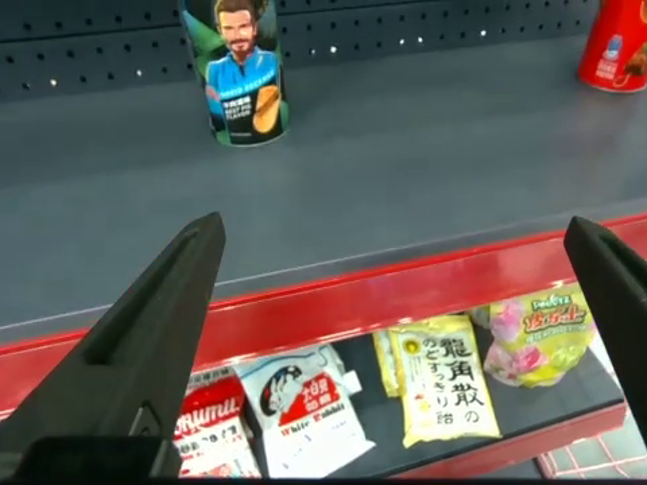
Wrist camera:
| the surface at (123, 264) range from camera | 28.2 centimetres |
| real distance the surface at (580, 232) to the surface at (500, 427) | 56.7 centimetres |
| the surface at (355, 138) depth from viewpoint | 37.1 centimetres |
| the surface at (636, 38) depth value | 37.2 centimetres |
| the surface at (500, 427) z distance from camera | 59.1 centimetres |
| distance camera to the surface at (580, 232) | 11.9 centimetres |
